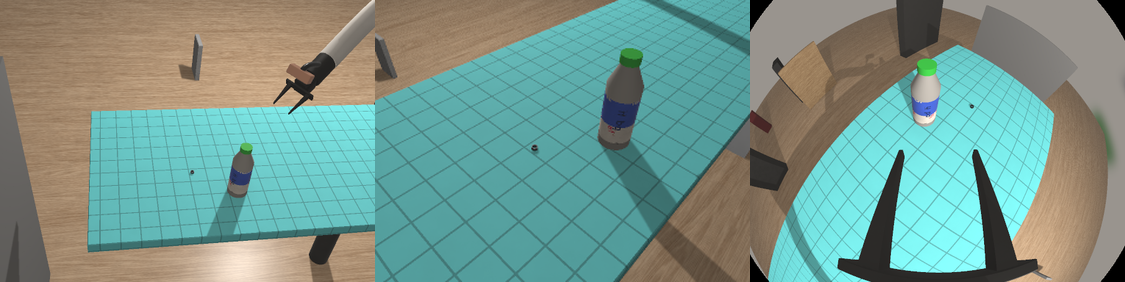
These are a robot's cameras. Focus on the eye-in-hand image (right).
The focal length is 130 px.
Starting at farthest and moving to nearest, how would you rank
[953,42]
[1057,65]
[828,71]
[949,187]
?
[953,42], [828,71], [1057,65], [949,187]

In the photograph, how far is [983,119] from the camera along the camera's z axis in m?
0.34

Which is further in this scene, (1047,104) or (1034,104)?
(1047,104)

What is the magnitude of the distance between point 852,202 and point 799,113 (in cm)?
215.5

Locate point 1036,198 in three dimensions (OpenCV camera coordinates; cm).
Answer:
(114.8, 65.2, 115.8)

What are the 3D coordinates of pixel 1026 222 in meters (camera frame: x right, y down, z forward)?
(0.969, 0.877, 1.049)

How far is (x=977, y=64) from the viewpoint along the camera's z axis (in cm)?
43.3

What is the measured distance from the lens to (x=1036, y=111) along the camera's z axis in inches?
15.39

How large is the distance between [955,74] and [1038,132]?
335mm

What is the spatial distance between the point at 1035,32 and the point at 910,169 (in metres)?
0.76

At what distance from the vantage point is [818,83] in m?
1.15

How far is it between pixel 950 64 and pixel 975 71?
9.2 centimetres

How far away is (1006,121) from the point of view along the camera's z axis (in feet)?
1.15

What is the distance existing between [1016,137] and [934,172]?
0.818 feet

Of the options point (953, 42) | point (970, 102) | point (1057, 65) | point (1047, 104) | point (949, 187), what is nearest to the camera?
point (949, 187)

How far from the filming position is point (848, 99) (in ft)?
4.42

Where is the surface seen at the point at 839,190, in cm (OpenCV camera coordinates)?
(-22.3, 11.3, 23.5)

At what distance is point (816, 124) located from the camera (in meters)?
1.18

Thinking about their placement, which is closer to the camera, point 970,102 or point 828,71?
point 970,102

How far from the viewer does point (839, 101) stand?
4.357ft

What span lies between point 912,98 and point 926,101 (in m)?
0.03

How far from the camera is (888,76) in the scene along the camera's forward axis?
152.9 cm

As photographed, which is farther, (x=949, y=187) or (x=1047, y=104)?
(x=1047, y=104)
